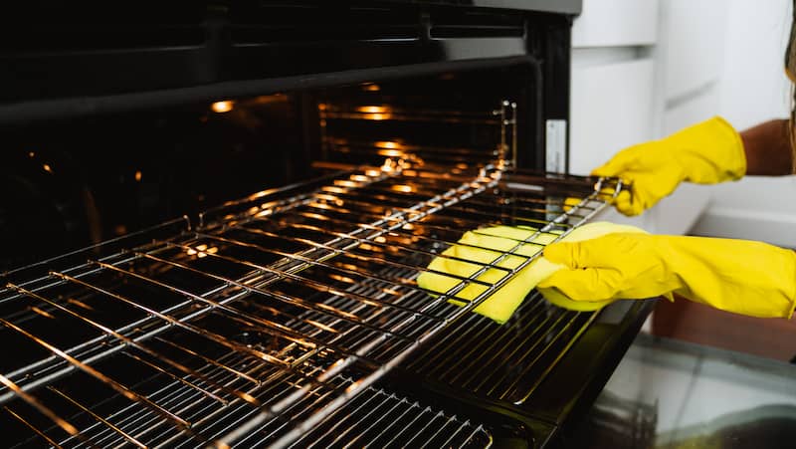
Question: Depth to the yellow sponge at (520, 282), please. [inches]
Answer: 33.6

